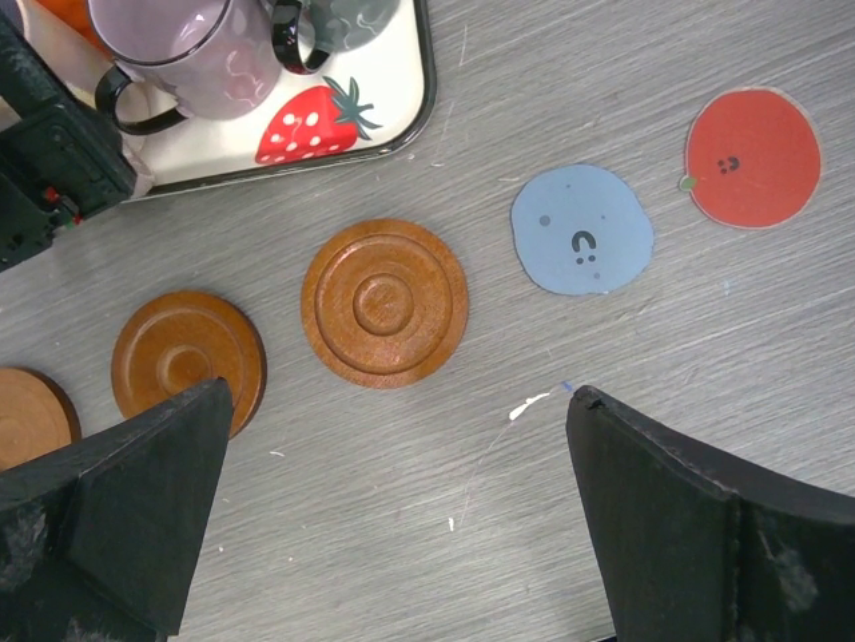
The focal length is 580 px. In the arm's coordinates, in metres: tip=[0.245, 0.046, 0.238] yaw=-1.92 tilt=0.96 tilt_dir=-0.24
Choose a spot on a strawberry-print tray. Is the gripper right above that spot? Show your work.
Strawberry-print tray: at (341, 114)
Spot straight below the gripper: (458, 383)
Gap right in the image ≈ -0.075 m
Gap up in the image ≈ 0.180 m
Image right, in the arm's axes = (cos(yaw), sin(yaw)) = (cos(-1.92), sin(-1.92)) = (-0.342, -0.940)
Image up, in the arm's axes = (-sin(yaw), cos(yaw)) = (0.940, -0.342)
Move = gap right × image right + gap up × image up = -0.075 × (-0.342, -0.940) + 0.180 × (0.940, -0.342) = (0.195, 0.009) m
New position = tip + move = (0.245, 0.046) + (0.195, 0.009) = (0.440, 0.055) m
Distance to move = √(0.195² + 0.009²) = 0.195 m
Lined up (within 0.02 m)? 0.195 ≥ 0.02, so no
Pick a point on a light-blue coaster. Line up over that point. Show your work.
Light-blue coaster: at (581, 224)
Spot straight below the gripper: (458, 383)
Gap right in the image ≈ 0.079 m
Gap up in the image ≈ 0.100 m
Image right, in the arm's axes = (cos(yaw), sin(yaw)) = (cos(-1.92), sin(-1.92)) = (-0.342, -0.940)
Image up, in the arm's axes = (-sin(yaw), cos(yaw)) = (0.940, -0.342)
Move = gap right × image right + gap up × image up = 0.079 × (-0.342, -0.940) + 0.100 × (0.940, -0.342) = (0.067, -0.108) m
New position = tip + move = (0.245, 0.046) + (0.067, -0.108) = (0.312, -0.062) m
Distance to move = √(0.067² + (-0.108)²) = 0.127 m
Lined up already (within 0.02 m)? 0.127 ≥ 0.02, so no
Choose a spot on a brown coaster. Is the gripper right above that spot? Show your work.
Brown coaster: at (384, 297)
Spot straight below the gripper: (458, 383)
Gap right in the image ≈ -0.047 m
Gap up in the image ≈ 0.055 m
Image right, in the arm's axes = (cos(yaw), sin(yaw)) = (cos(-1.92), sin(-1.92)) = (-0.342, -0.940)
Image up, in the arm's axes = (-sin(yaw), cos(yaw)) = (0.940, -0.342)
Move = gap right × image right + gap up × image up = -0.047 × (-0.342, -0.940) + 0.055 × (0.940, -0.342) = (0.068, 0.025) m
New position = tip + move = (0.245, 0.046) + (0.068, 0.025) = (0.313, 0.071) m
Distance to move = √(0.068² + 0.025²) = 0.072 m
Lined up (within 0.02 m)? 0.072 ≥ 0.02, so no
